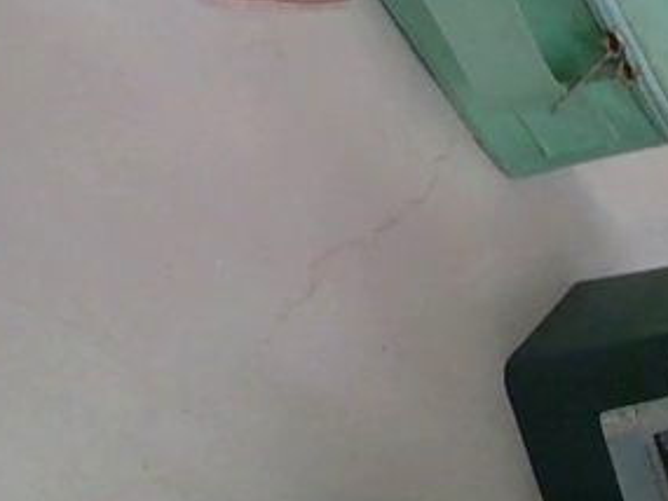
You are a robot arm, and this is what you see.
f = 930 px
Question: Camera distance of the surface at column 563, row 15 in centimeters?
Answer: about 36.5 cm

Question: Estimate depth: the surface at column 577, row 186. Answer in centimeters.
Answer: about 53.3 cm

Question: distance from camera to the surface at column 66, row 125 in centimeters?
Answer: about 23.6 cm

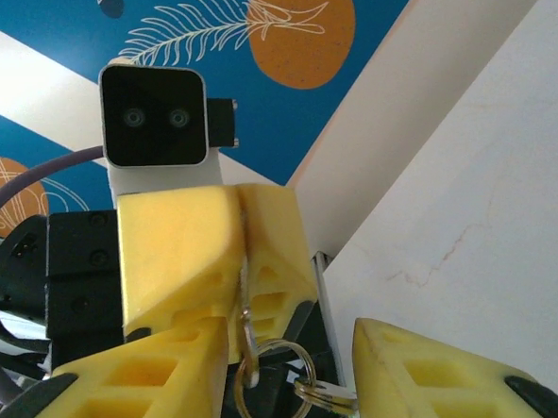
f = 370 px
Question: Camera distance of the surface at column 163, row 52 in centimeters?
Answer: about 54.1 cm

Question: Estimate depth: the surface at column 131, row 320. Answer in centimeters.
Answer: about 7.8 cm

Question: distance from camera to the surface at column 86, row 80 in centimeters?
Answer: about 56.0 cm

